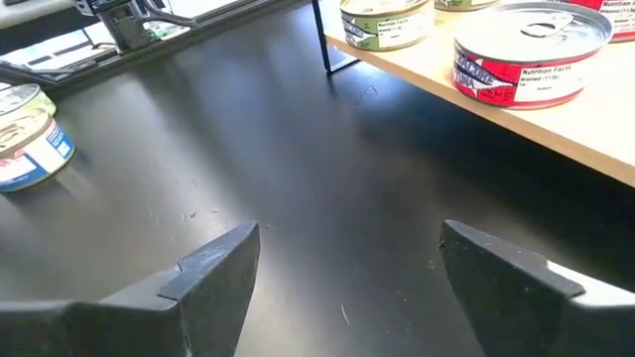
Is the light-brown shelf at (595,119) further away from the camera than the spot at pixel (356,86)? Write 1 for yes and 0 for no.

0

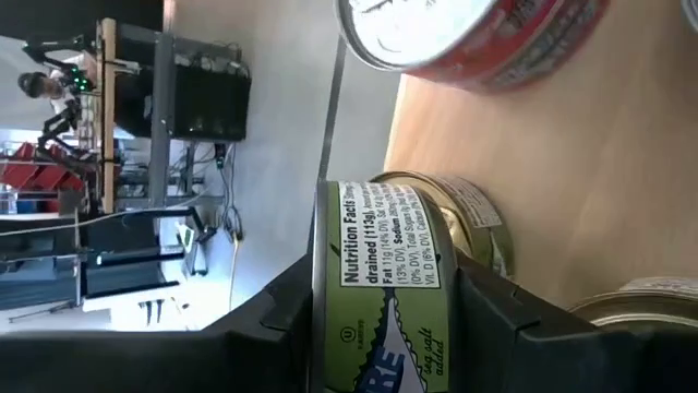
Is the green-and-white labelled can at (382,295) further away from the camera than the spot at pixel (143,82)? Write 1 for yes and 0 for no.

0

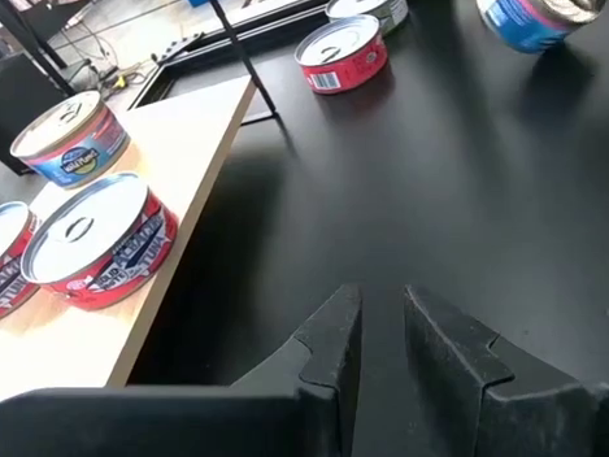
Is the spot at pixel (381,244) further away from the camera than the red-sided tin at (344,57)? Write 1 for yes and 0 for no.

0

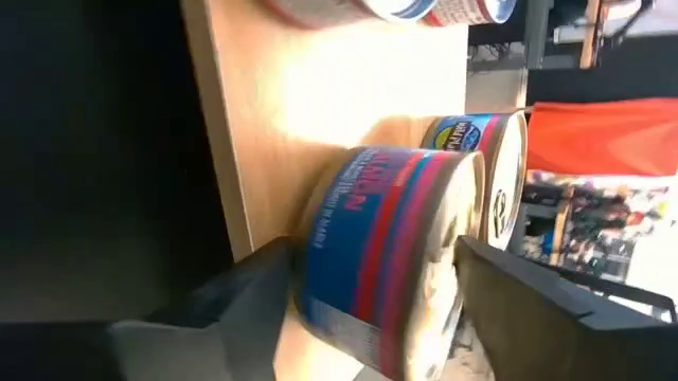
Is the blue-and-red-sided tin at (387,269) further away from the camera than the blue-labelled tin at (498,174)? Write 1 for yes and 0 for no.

0

